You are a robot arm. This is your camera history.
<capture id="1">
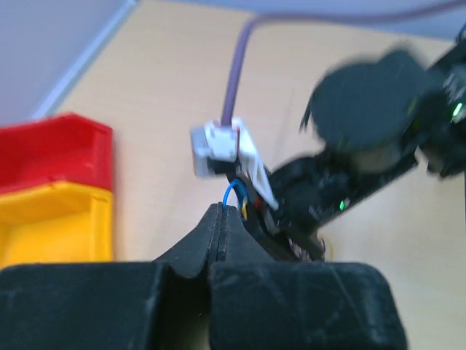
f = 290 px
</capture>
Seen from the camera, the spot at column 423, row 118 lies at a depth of 6.7 inches.
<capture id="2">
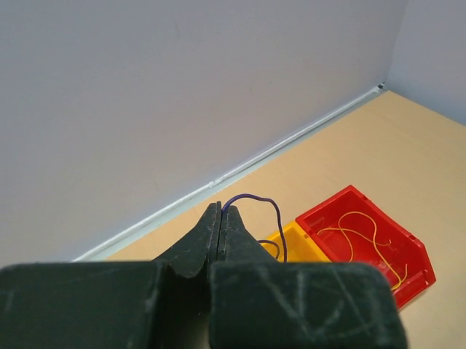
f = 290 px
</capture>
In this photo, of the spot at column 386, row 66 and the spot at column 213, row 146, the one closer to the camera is the spot at column 213, row 146.
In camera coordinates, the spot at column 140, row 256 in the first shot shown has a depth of 15.8 inches.
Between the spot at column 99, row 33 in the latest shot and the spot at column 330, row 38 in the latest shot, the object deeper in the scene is the spot at column 330, row 38 in the latest shot.
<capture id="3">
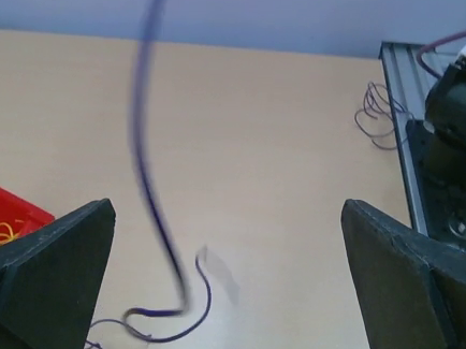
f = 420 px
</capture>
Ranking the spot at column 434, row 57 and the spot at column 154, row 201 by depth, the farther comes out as the spot at column 434, row 57.
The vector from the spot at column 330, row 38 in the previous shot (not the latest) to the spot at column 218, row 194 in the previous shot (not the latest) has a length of 15.5 inches.
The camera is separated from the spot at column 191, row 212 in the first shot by 16.8 inches.
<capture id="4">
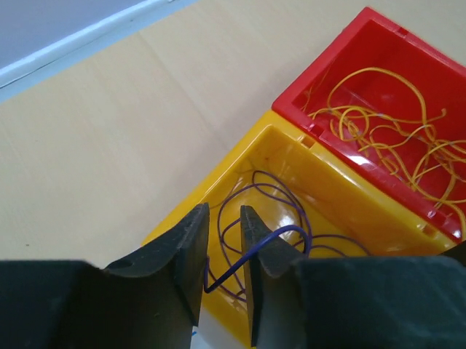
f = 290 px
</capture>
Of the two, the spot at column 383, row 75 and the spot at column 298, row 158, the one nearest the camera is the spot at column 298, row 158.
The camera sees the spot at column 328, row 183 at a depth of 7.6 inches.
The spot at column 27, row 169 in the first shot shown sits 18.7 inches from the camera.
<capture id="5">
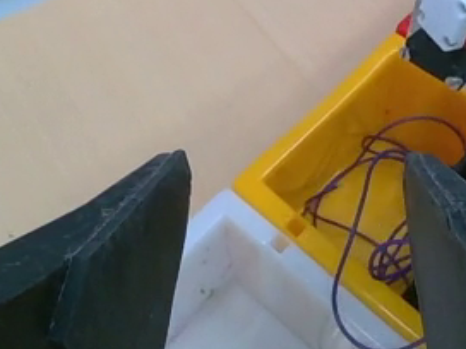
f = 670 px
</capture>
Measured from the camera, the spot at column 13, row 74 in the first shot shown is 18.9 inches away.
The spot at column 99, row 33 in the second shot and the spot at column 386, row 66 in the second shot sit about 27.5 inches from each other.
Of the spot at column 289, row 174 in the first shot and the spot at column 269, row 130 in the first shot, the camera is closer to the spot at column 289, row 174 in the first shot.
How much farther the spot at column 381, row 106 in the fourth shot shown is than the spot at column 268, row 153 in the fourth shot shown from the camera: 1.7 inches.
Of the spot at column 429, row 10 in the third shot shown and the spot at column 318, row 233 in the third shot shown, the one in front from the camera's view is the spot at column 318, row 233 in the third shot shown.
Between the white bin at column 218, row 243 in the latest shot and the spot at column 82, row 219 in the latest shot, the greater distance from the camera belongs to the white bin at column 218, row 243 in the latest shot.
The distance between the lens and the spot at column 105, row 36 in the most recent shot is 16.9 inches.
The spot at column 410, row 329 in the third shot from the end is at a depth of 3.7 inches.
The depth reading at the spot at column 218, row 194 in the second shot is 24.2 inches.
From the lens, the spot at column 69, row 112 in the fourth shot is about 10.8 inches away.
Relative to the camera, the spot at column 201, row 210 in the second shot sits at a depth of 23.4 inches.
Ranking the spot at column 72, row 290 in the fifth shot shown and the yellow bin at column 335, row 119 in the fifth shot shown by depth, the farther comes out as the yellow bin at column 335, row 119 in the fifth shot shown.
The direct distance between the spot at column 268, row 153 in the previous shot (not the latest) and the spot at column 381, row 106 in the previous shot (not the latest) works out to 4.9 inches.
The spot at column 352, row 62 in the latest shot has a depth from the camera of 16.4 inches.
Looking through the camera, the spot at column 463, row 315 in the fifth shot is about 3.7 inches away.
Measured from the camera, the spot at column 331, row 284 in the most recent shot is 10.8 inches away.
